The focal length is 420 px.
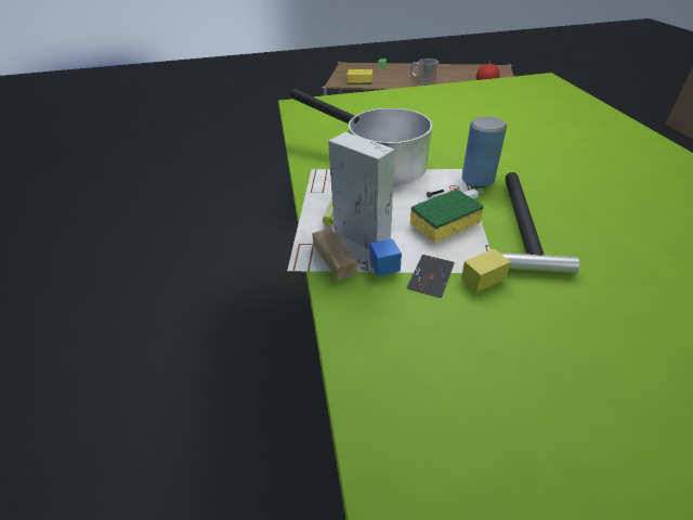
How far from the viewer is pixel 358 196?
0.652m

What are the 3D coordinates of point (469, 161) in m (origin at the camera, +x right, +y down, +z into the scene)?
(0.239, -0.191, 0.816)

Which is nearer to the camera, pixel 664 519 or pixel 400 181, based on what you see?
pixel 664 519

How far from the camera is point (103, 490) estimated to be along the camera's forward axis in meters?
1.232

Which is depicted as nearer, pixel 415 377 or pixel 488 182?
pixel 415 377

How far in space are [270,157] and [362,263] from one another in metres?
2.262

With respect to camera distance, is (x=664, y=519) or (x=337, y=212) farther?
(x=337, y=212)

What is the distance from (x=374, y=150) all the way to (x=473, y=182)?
0.312 meters

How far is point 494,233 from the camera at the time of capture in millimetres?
728

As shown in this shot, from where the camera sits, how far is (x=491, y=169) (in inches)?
31.92

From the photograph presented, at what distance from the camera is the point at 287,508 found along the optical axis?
1177 mm

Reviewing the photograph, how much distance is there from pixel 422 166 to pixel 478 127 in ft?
0.445

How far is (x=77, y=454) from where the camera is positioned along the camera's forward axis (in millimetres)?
1315

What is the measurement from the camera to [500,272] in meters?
0.622

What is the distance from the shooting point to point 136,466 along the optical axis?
4.201 ft

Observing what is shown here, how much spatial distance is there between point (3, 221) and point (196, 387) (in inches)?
67.91

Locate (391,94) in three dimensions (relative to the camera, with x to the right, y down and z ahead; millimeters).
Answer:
(133, -489, 1243)
